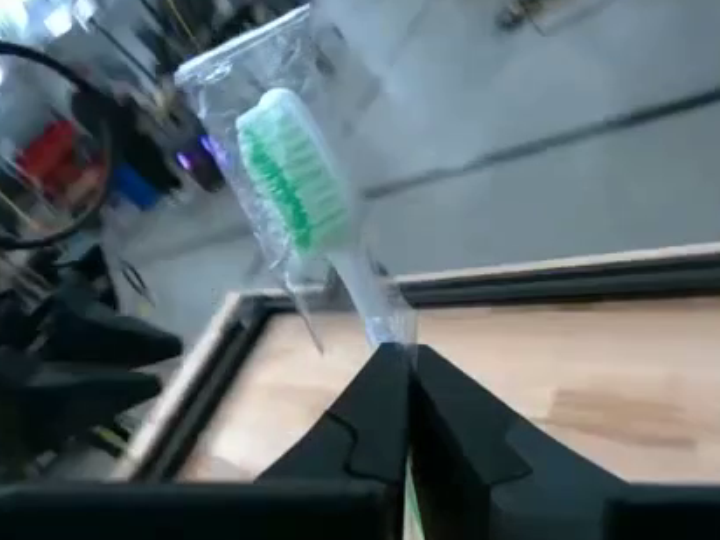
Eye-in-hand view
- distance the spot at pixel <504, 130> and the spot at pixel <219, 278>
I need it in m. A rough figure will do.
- 2.0 m.
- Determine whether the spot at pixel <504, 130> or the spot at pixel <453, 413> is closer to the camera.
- The spot at pixel <453, 413>.
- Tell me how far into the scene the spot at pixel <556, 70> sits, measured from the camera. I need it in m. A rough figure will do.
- 2.6 m.
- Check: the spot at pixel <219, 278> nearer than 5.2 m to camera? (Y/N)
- Y.
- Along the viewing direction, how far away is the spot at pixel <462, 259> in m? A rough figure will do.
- 2.1 m.
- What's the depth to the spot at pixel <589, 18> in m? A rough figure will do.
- 2.7 m.
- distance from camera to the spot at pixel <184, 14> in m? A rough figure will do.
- 4.8 m.
